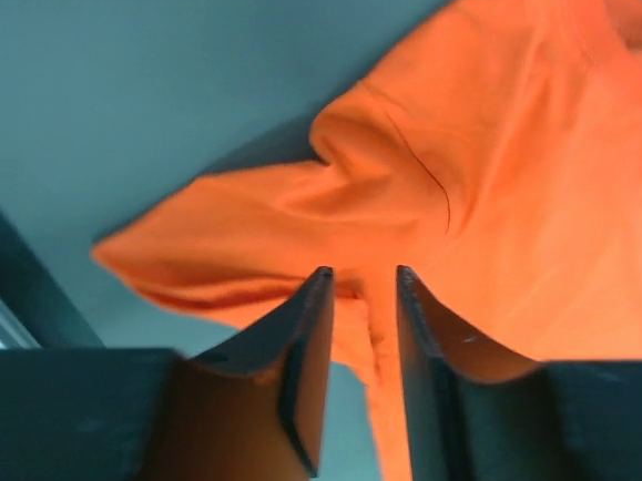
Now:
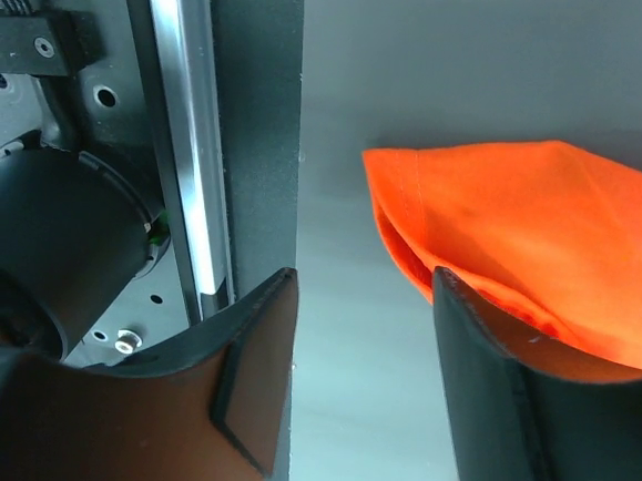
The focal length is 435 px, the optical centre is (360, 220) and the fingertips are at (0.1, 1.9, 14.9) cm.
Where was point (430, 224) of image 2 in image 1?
[170, 269]
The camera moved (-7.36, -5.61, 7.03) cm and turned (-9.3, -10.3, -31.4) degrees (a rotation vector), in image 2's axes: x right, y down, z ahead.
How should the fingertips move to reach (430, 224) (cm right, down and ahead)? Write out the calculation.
In image 1: (170, 269)
Lens distortion: small
With the camera's turn undone = (170, 269) rotated by (9.3, 10.3, 31.4) degrees = (273, 120)
Parallax in x = 273 - 430 = -157 px
Pixels from centre = 273 - 360 = -87 px
Depth = (focal length × move right - pixels from centre × move ahead) / parallax = (435 × (-7.36) - (-87) × 7.03) / (-157) = (-3201.6 - (-611.61)) / (-157) = -2589.99 / (-157) = 16.5 cm
Right of the camera = (x - centre x) × depth / focal length = (430 - 360) × 16.5 / 435 = 2.7 cm
Down from the camera = (y - centre y) × depth / focal length = (224 - 220) × 16.5 / 435 = 0.2 cm
Offset = (right, down, depth) - fingertips = (2.7, 0.2, 16.5) - (0.1, 1.9, 14.9) = (2.6, -1.7, 1.6) cm
Would the fingertips close on that exact spot? no
